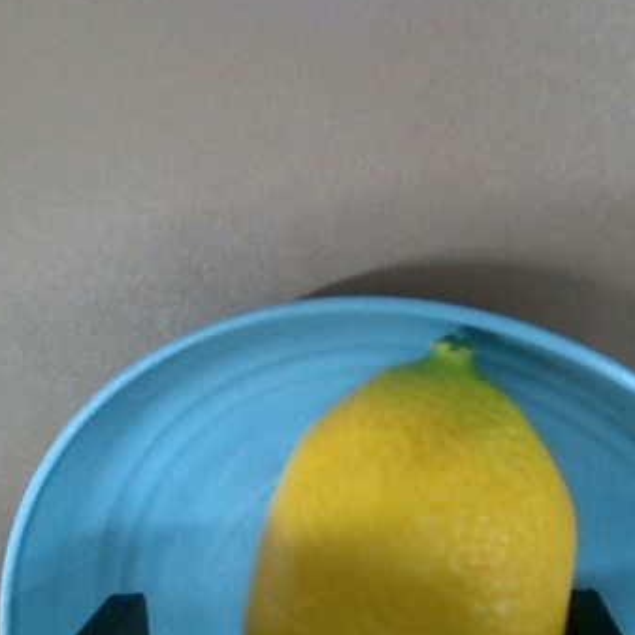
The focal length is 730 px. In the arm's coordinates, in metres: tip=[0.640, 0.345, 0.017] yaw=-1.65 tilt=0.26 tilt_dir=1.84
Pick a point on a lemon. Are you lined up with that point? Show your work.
Lemon: pixel (413, 571)
Going straight down, the gripper lands at: (356, 603)
Offset right in the image ≈ 0.021 m
Offset up in the image ≈ 0.030 m
Image right, in the arm's axes = (cos(yaw), sin(yaw)) = (cos(-1.65), sin(-1.65)) = (-0.079, -0.997)
Image up, in the arm's axes = (-sin(yaw), cos(yaw)) = (0.997, -0.079)
Move = offset right × image right + offset up × image up = 0.021 × (-0.079, -0.997) + 0.030 × (0.997, -0.079) = (0.028, -0.023) m
New position = tip + move = (0.640, 0.345) + (0.028, -0.023) = (0.668, 0.322) m
Length of the move = √(0.028² + (-0.023)²) = 0.036 m
Lined up (within 0.02 m)? 0.036 ≥ 0.02, so no
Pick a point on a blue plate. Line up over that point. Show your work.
Blue plate: pixel (138, 487)
Going straight down, the gripper lands at: (356, 603)
Offset right in the image ≈ -0.063 m
Offset up in the image ≈ 0.016 m
Image right, in the arm's axes = (cos(yaw), sin(yaw)) = (cos(-1.65), sin(-1.65)) = (-0.079, -0.997)
Image up, in the arm's axes = (-sin(yaw), cos(yaw)) = (0.997, -0.079)
Move = offset right × image right + offset up × image up = -0.063 × (-0.079, -0.997) + 0.016 × (0.997, -0.079) = (0.021, 0.062) m
New position = tip + move = (0.640, 0.345) + (0.021, 0.062) = (0.661, 0.407) m
Length of the move = √(0.021² + 0.062²) = 0.065 m
Lined up before the move (within 0.02 m)? 0.065 ≥ 0.02, so no
